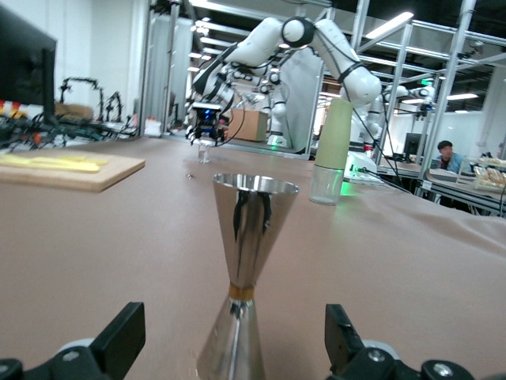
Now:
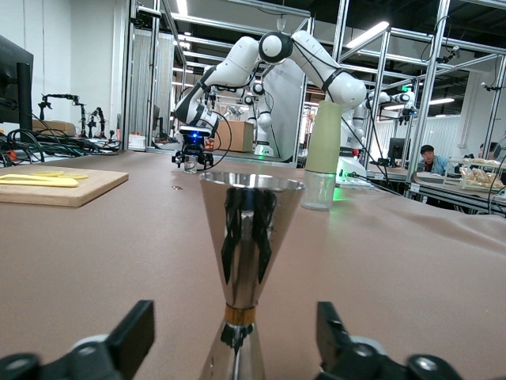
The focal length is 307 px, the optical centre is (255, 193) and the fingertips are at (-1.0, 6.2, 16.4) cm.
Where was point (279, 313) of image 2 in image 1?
[278, 296]
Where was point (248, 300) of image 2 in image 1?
[248, 281]
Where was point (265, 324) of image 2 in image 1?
[263, 303]
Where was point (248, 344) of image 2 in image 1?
[247, 317]
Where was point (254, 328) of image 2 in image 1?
[253, 303]
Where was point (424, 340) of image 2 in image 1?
[418, 332]
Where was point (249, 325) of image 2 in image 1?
[248, 301]
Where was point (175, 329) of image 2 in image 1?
[186, 304]
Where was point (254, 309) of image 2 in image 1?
[253, 289]
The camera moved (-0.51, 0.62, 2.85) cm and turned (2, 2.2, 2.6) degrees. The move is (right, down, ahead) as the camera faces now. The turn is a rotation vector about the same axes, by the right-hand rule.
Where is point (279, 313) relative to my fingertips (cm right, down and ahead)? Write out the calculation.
In image 1: (278, 296)
Lens distortion: small
Without the rotation = (278, 296) rotated by (-2, -2.2, -2.6) degrees = (271, 307)
Parallax in x = 271 - 279 = -8 px, too small to triangulate
Depth by eye ≈ 24.5 cm
Right of the camera = (x - centre x) * depth / focal length = (279 - 255) * 24.5 / 307 = 1.9 cm
Down from the camera = (y - centre y) * depth / focal length = (313 - 193) * 24.5 / 307 = 9.6 cm
Offset = (right, down, depth) - fingertips = (1.9, 9.6, 24.5) - (-1.0, 6.2, 16.4) = (2.9, 3.4, 8.1) cm
Between the fingers? no
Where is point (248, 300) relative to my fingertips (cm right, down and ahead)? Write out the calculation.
In image 1: (248, 281)
Lens distortion: small
Without the rotation = (248, 281) rotated by (-2, -2.2, -2.6) degrees = (240, 293)
Parallax in x = 240 - 248 = -8 px, too small to triangulate
Depth by eye ≈ 13.9 cm
Right of the camera = (x - centre x) * depth / focal length = (248 - 255) * 13.9 / 307 = -0.3 cm
Down from the camera = (y - centre y) * depth / focal length = (300 - 193) * 13.9 / 307 = 4.8 cm
Offset = (right, down, depth) - fingertips = (-0.3, 4.8, 13.9) - (-1.0, 6.2, 16.4) = (0.7, -1.4, -2.5) cm
Between the fingers? maybe
